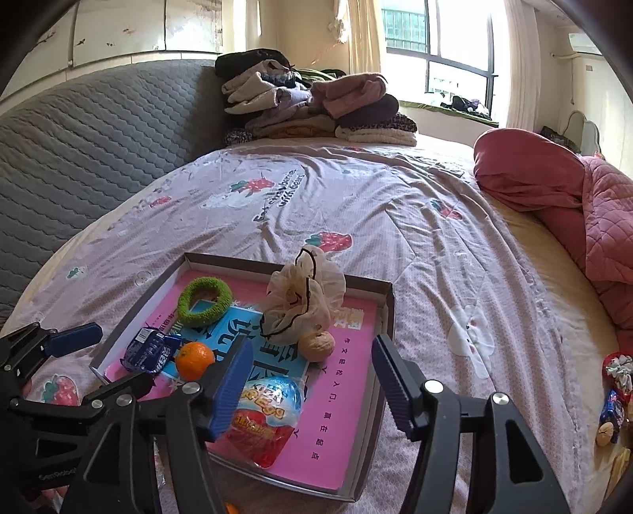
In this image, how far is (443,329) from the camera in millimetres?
247

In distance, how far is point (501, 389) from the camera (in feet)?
0.582

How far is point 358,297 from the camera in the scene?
285mm

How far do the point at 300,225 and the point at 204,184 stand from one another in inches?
14.88

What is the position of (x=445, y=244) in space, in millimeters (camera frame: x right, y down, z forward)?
(218, -54, 360)

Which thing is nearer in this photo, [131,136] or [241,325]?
[241,325]

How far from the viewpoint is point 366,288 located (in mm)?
280

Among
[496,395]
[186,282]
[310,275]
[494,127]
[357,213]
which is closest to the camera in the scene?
[496,395]

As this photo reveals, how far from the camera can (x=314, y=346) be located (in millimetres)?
213

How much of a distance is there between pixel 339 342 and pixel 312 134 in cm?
109.9

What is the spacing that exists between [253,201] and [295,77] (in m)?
1.166

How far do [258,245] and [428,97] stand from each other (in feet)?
9.726

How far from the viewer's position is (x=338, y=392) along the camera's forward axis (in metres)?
0.201

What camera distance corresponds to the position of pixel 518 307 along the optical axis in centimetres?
24.9

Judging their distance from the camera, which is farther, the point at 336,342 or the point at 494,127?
the point at 494,127

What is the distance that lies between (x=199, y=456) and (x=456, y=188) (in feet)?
2.154

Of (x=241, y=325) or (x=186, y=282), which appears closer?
(x=241, y=325)

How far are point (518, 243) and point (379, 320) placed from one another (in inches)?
15.25

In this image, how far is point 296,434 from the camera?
6.75 inches

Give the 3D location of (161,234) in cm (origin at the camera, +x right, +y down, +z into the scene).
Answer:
(-31.3, -8.6, 42.3)

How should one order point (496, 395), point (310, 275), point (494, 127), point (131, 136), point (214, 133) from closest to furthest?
point (496, 395) < point (310, 275) < point (131, 136) < point (214, 133) < point (494, 127)

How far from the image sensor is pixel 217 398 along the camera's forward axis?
0.071m

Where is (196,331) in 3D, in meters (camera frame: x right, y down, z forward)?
(-0.139, 0.065, 0.259)
